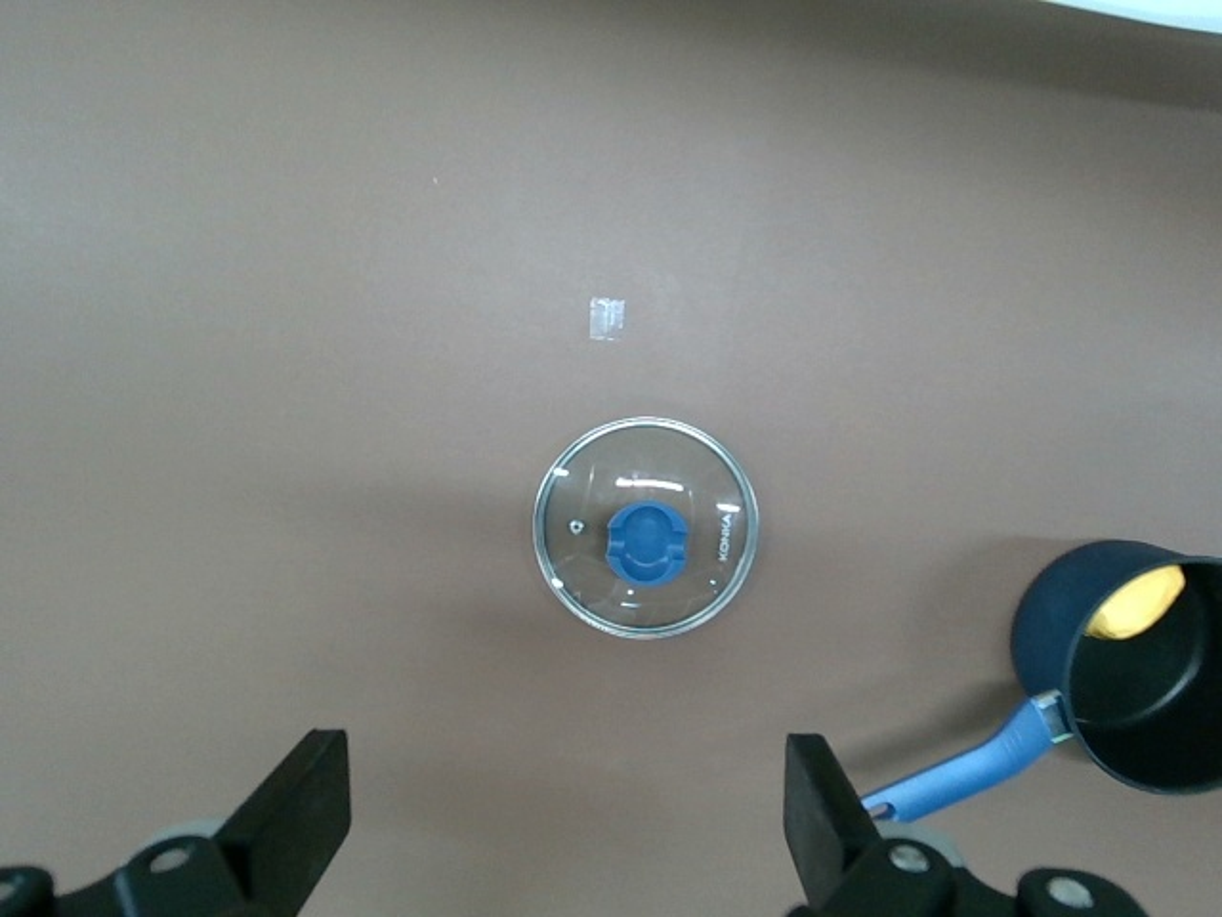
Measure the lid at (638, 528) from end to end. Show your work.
True size ≈ 17.1 cm
Endpoints: (535, 528), (757, 528)
Size in the image = 757 - 535 = 222 px
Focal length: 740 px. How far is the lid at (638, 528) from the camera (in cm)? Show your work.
Distance from the camera = focal length × true size / size in the image = 740 × 17.1 / 222 = 57.0 cm
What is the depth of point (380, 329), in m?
0.555
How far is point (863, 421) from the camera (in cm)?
56.5
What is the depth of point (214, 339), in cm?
55.5
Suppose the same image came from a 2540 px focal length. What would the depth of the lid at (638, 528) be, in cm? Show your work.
Distance from the camera = focal length × true size / size in the image = 2540 × 17.1 / 222 = 195.6 cm
